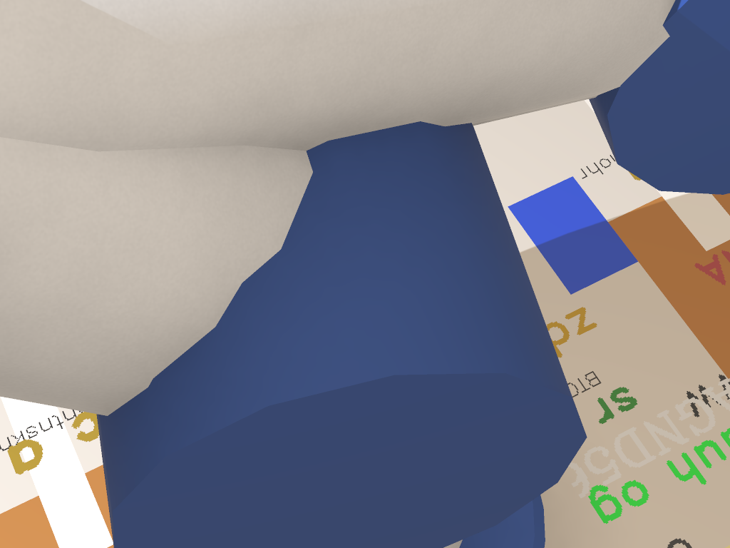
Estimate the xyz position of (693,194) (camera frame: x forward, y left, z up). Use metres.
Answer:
(0.546, -0.147, 0.036)

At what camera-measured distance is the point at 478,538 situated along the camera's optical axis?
17.03 inches

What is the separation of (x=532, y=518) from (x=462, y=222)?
0.675ft

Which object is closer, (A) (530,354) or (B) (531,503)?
(A) (530,354)

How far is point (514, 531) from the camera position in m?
0.433

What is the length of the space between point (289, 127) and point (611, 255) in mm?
315

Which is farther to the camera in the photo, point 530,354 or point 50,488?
point 50,488

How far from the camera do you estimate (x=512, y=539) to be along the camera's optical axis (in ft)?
1.416

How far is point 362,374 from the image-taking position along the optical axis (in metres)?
0.227

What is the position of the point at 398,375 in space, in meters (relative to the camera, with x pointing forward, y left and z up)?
(0.227, -0.006, -0.019)

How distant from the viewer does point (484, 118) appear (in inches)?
11.46

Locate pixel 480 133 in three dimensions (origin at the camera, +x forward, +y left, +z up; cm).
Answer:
(57.2, -5.4, 6.6)

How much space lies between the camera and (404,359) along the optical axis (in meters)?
0.229

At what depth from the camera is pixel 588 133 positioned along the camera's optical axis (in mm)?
568

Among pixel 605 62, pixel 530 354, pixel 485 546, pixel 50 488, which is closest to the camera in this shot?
pixel 530 354

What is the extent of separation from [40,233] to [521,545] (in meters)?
0.267

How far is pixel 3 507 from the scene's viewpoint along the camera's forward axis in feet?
1.599

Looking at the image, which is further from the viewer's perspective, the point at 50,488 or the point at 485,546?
the point at 50,488

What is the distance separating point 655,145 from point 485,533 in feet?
0.538

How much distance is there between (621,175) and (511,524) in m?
0.191

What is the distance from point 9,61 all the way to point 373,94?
0.079m

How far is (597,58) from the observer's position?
28.9 centimetres

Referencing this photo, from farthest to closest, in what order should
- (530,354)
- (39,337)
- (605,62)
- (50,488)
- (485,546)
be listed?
1. (50,488)
2. (485,546)
3. (605,62)
4. (530,354)
5. (39,337)
